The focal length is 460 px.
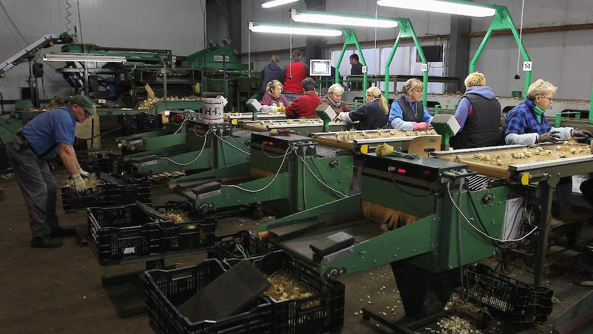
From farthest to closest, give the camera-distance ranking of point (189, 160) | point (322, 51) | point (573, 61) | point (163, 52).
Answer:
point (322, 51) > point (163, 52) > point (573, 61) > point (189, 160)

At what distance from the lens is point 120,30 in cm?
1253

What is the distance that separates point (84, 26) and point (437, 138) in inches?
419

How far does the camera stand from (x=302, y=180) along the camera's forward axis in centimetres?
402

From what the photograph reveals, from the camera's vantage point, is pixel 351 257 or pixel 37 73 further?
pixel 37 73

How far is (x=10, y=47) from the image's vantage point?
11258 mm

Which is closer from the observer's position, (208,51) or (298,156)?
(298,156)

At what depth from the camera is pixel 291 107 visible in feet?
20.2

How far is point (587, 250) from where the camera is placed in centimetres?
362

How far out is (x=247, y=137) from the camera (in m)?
5.42

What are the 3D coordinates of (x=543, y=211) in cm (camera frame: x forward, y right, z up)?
(301, 161, -29)

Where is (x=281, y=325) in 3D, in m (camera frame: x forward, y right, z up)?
(2.09, -0.07, -0.72)

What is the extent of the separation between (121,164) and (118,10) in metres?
8.29

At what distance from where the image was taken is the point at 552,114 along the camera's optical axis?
6145 millimetres

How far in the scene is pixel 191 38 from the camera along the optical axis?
14.0 metres

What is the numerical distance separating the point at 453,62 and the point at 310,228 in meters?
8.11

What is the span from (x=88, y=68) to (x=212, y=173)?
235 inches

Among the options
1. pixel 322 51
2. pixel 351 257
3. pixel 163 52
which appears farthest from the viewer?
pixel 322 51

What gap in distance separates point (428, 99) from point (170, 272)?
241 inches

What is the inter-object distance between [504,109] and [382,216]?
4.88 meters

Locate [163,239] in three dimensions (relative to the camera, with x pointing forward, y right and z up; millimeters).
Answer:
(3068, -885, -482)

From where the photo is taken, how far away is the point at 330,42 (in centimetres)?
1337

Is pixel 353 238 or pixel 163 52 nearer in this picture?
pixel 353 238
